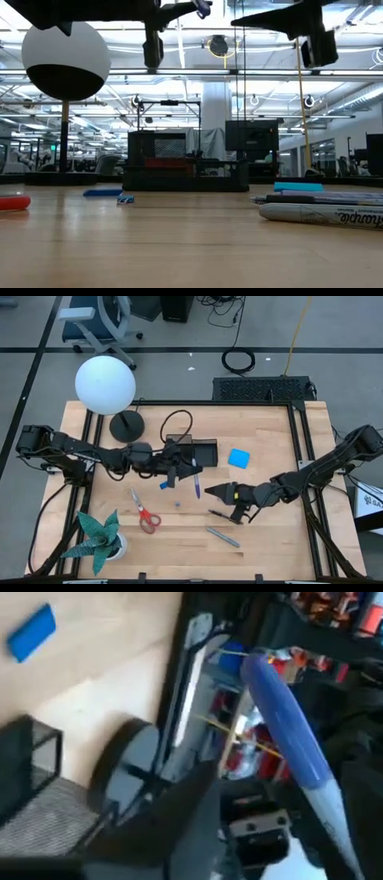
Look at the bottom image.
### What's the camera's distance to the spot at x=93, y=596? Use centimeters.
37.2 cm or so.

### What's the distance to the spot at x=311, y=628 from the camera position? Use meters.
0.537 m or so.

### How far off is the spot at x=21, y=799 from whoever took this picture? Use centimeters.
Roughly 35.0 cm from the viewpoint.

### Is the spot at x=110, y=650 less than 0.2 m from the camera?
no

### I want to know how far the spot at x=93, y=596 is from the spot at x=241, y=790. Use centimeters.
roughly 23.6 cm

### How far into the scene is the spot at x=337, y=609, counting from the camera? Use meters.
Depth: 1.998 m.

